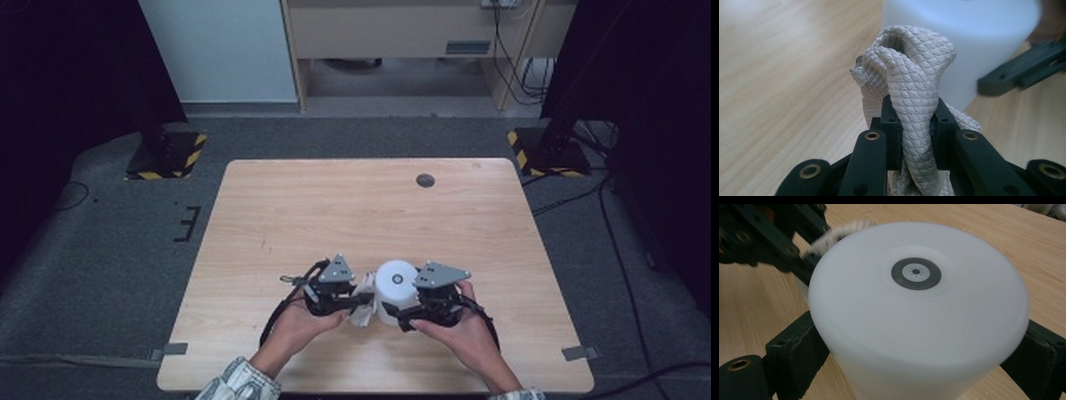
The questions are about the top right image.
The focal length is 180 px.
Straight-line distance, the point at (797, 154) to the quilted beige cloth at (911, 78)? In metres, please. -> ~0.129 metres
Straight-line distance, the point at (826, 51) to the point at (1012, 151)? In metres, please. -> ~0.234 metres
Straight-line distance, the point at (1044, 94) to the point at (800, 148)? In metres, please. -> ~0.281 metres
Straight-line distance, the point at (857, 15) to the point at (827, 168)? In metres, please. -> ~0.258 metres
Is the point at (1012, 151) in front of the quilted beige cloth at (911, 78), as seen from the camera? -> nope
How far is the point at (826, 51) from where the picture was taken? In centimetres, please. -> ~22.0 centimetres
